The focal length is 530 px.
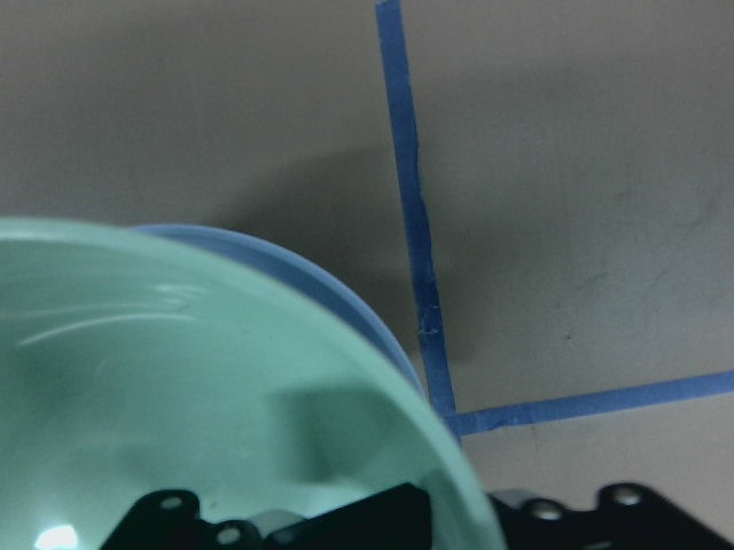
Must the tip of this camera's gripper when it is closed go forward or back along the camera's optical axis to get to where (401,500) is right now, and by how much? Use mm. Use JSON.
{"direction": "back", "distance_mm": 43}

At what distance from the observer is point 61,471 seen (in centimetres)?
16.9

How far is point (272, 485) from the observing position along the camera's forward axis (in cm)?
17.4

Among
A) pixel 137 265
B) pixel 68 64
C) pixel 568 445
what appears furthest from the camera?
pixel 568 445

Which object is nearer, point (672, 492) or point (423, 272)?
point (423, 272)

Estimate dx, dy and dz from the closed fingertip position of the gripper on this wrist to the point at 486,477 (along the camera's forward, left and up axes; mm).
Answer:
(77, -40, -32)

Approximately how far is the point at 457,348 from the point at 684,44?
0.512 ft

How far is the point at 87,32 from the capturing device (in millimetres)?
205

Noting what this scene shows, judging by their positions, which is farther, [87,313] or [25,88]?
[25,88]

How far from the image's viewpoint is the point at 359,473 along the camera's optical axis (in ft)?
0.538

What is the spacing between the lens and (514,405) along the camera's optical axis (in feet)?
0.767

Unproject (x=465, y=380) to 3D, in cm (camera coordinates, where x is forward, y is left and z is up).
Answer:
(23.1, -4.1, -4.5)

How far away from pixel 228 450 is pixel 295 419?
0.026 metres

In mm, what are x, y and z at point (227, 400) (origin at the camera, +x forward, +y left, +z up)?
(172, 46, -40)

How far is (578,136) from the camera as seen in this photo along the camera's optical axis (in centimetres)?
21.9

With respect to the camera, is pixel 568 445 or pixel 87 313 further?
pixel 568 445

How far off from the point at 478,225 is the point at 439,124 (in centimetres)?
4.4

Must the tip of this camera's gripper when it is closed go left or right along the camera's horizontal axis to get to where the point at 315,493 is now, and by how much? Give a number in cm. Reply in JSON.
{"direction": "left", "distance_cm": 3.0}

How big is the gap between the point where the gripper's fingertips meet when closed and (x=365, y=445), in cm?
1.5

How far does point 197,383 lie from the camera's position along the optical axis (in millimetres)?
171

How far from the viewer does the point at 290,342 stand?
0.166 meters

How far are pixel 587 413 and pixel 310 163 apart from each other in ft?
0.532

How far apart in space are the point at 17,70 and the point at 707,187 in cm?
28.3

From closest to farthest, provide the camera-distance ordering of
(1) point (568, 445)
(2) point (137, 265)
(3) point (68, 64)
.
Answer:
(2) point (137, 265), (3) point (68, 64), (1) point (568, 445)

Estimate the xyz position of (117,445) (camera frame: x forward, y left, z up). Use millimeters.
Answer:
(172, 82, -55)

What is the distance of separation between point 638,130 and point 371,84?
11.2cm

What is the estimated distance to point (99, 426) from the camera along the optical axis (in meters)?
0.170
